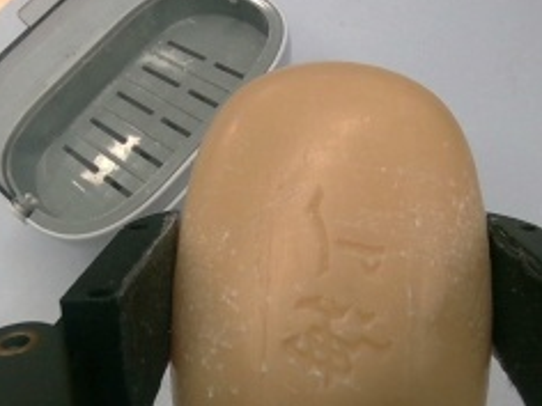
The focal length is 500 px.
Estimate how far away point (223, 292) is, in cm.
8.6
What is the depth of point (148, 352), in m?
0.08
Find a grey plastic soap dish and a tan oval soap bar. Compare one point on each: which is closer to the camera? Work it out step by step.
Grey plastic soap dish: at (97, 97), depth ≈ 21.9 cm
Tan oval soap bar: at (331, 352), depth ≈ 8.1 cm
Compare the depths: 8.1 < 21.9
Closer to the camera: tan oval soap bar
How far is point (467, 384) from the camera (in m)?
0.09
